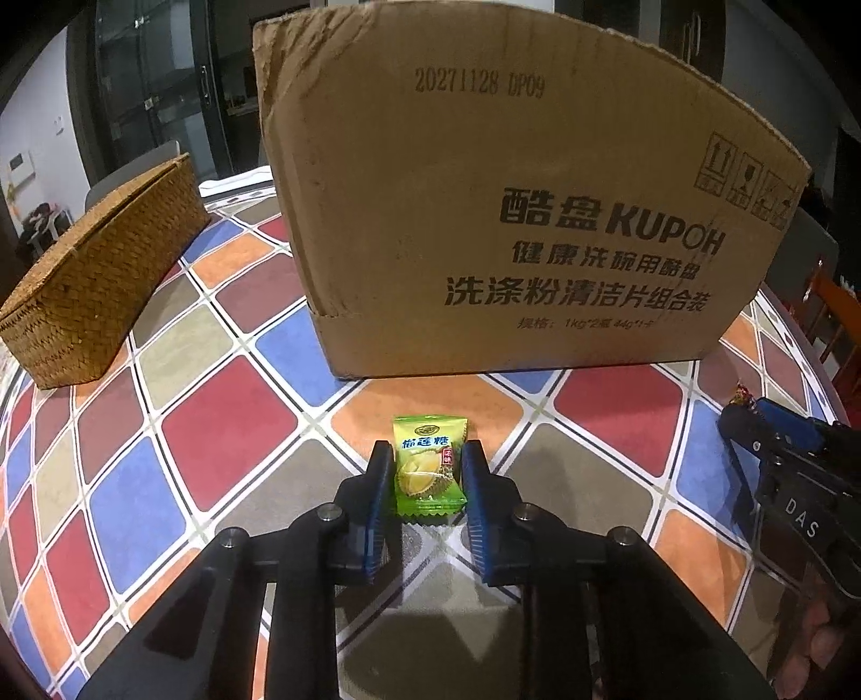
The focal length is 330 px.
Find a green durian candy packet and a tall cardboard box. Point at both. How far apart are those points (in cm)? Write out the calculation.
Green durian candy packet: at (429, 466), depth ≈ 10.7 cm
Tall cardboard box: at (512, 205), depth ≈ 8.7 cm
Difference in the image plane ≈ 8.4 cm
Depth difference = 10.7 − 8.7 = 2.0 cm
Total distance = √(difference in the image plane² + depth difference²) = √(8.4² + 2.0²) = 8.6 cm
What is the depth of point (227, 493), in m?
0.119
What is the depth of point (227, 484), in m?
0.121
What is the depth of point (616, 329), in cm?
13.4
